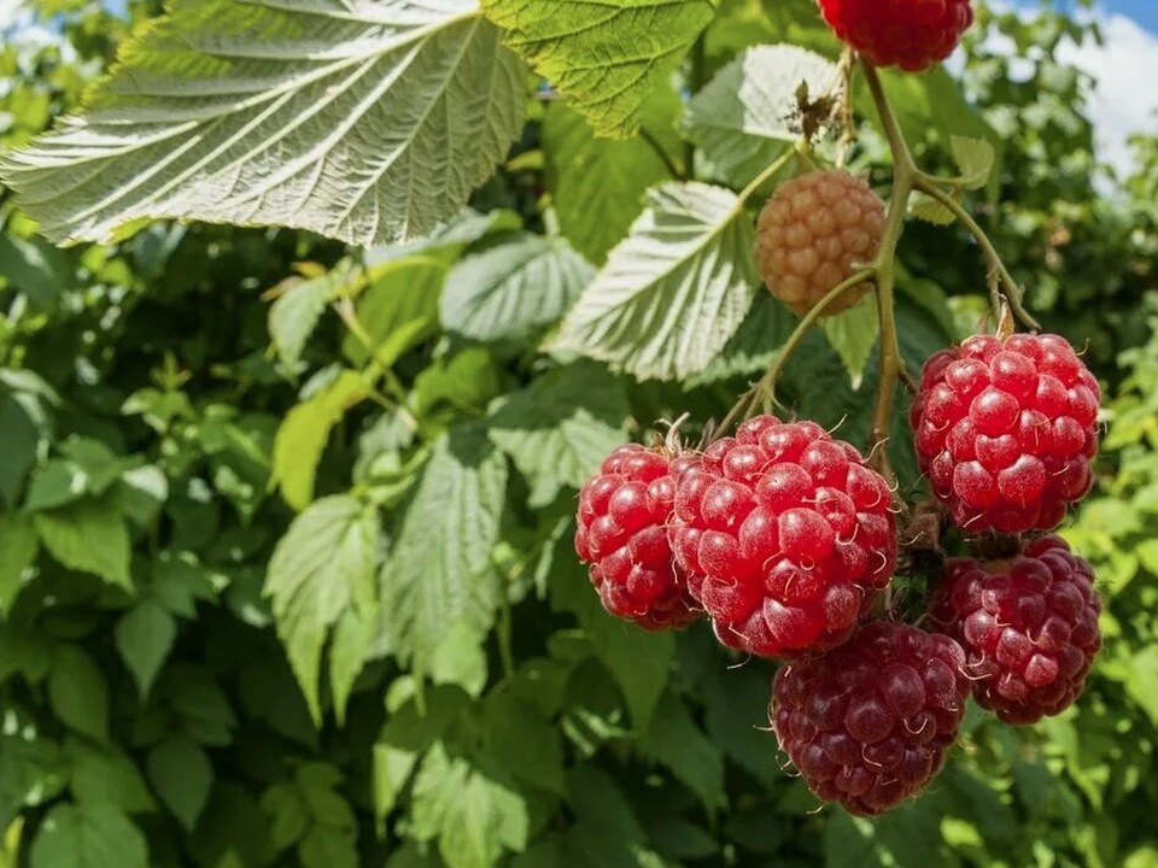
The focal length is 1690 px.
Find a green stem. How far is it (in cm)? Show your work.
Pixel: (887, 273)
Endpoints: (877, 71), (887, 476)
Apparent size = √((887 − 877)² + (476 − 71)²) = 405 px
Actual size ≈ 4.0 cm
Distance = focal length × actual size / apparent size = 1690 × 4.0 / 405 = 16.7 cm
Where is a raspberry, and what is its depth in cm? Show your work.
Pixel: (782, 537)
Endpoints: (754, 418), (809, 651)
Apparent size = √((809 − 754)² + (651 − 418)²) = 239 px
Actual size ≈ 2.3 cm
Distance = focal length × actual size / apparent size = 1690 × 2.3 / 239 = 16.3 cm
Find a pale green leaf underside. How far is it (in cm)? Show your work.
Pixel: (668, 286)
Endpoints: (608, 362), (738, 199)
Apparent size = √((738 − 608)² + (362 − 199)²) = 208 px
Actual size ≈ 2.6 cm
Distance = focal length × actual size / apparent size = 1690 × 2.6 / 208 = 21.1 cm
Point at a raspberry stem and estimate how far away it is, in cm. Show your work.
Pixel: (987, 252)
Endpoints: (925, 175), (1036, 330)
Apparent size = √((1036 − 925)² + (330 − 175)²) = 191 px
Actual size ≈ 2.0 cm
Distance = focal length × actual size / apparent size = 1690 × 2.0 / 191 = 17.7 cm
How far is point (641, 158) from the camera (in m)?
0.288
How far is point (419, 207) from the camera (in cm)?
18.4
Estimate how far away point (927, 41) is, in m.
0.186
